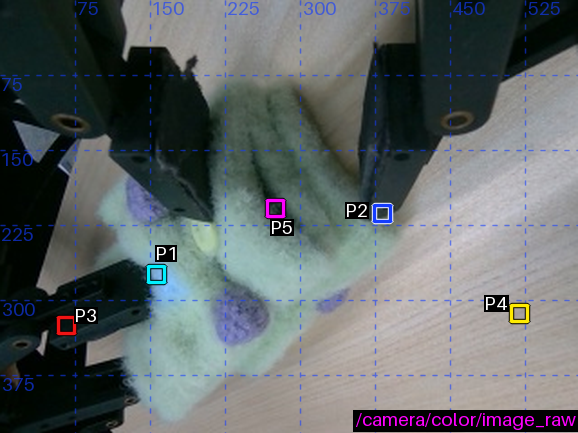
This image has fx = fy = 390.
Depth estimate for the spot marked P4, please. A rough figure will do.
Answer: Maybe 10 centimeters.
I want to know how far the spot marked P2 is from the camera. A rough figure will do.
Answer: The camera is 9 centimeters from the spot marked P2.
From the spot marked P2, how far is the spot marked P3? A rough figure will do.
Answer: Somewhere around 12 centimeters.
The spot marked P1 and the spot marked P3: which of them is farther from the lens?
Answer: It would be the spot marked P3.
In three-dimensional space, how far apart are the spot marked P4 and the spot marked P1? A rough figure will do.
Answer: Around 10 centimeters, point to point.
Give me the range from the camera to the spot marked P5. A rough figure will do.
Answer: Depth: 9 centimeters.
